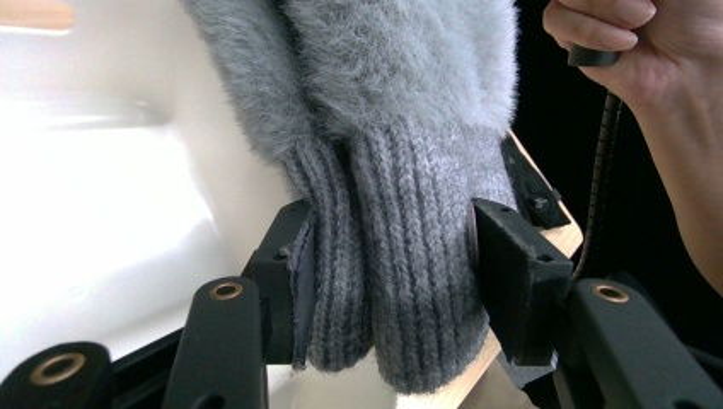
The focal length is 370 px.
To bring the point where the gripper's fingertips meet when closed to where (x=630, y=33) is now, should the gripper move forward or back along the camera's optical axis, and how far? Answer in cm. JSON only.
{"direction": "forward", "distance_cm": 6.7}

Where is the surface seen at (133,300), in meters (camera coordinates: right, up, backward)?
(-0.136, -0.057, -0.219)

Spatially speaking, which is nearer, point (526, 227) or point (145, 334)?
point (526, 227)

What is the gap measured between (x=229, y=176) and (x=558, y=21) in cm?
22.0

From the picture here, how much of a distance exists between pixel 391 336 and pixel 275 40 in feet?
0.254

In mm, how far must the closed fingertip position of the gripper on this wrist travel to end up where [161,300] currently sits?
183

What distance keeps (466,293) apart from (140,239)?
0.734 feet

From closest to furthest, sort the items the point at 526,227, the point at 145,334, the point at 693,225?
the point at 526,227 < the point at 145,334 < the point at 693,225

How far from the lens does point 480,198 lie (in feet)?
0.314

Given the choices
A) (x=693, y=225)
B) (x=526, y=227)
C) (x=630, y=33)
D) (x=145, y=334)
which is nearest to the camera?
(x=526, y=227)

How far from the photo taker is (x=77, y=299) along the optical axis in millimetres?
205

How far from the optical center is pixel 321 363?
0.091m

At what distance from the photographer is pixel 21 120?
0.228 meters

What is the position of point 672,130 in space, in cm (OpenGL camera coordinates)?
(17.8, 4.3, -21.0)

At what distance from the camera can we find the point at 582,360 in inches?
2.49

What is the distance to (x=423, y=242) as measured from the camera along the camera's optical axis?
0.279ft

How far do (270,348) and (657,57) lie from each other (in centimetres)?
23.5

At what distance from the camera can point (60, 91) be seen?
0.785 ft

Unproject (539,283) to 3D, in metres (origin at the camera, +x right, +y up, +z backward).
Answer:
(0.034, -0.015, -0.070)

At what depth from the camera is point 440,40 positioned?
0.293 ft

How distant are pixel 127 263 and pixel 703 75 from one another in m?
0.338

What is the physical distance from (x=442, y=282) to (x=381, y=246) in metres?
0.016

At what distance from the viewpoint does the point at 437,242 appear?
0.085 metres

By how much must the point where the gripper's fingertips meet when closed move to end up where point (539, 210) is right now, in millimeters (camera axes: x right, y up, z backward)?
(249, -1, -423)

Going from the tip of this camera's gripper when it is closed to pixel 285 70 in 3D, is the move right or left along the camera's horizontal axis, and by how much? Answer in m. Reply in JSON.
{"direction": "left", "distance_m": 0.029}

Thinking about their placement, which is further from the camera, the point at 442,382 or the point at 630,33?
the point at 630,33
